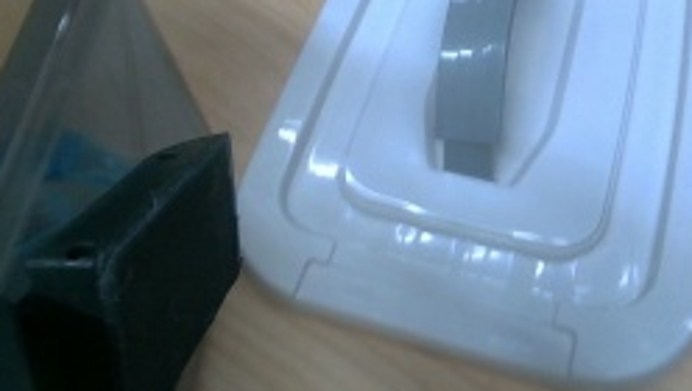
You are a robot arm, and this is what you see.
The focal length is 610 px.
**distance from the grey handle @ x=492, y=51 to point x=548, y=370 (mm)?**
~106 mm

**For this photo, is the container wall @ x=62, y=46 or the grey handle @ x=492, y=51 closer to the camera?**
the container wall

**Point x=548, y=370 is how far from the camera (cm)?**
~19 cm

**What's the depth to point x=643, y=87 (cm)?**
~22 cm

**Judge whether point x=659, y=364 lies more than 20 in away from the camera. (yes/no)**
no

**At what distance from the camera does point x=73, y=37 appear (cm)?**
~12 cm

